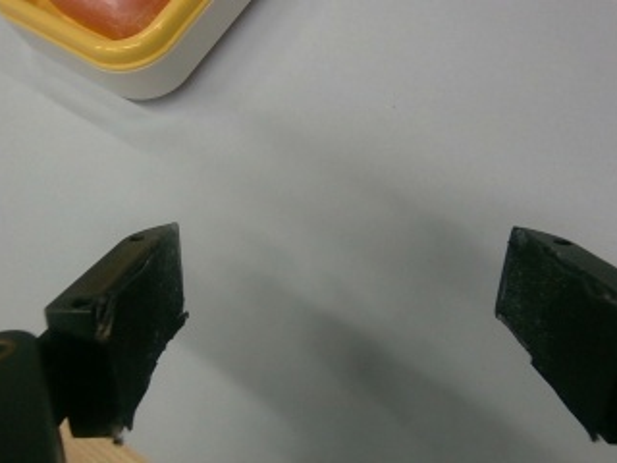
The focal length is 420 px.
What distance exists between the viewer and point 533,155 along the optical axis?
17.1 centimetres

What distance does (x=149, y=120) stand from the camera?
0.609 feet

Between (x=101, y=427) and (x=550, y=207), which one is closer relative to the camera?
(x=101, y=427)

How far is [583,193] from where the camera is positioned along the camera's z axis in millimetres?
165

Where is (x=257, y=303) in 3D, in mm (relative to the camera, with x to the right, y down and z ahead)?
(-19, 27, 157)

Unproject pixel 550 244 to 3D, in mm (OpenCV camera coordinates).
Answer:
(49, 3, 86)

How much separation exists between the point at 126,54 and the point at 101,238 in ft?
0.24

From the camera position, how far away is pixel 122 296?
0.231ft

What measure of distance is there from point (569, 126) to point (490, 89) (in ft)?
0.12

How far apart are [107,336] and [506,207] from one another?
0.15 m

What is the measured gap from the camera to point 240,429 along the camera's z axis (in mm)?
143

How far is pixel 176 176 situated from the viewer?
17.6cm

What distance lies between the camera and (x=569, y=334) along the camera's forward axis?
7.8 centimetres

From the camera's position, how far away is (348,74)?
0.19m

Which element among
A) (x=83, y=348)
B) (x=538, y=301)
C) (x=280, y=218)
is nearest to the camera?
(x=83, y=348)

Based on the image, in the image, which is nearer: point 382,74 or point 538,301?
point 538,301

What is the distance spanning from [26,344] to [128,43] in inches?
5.06
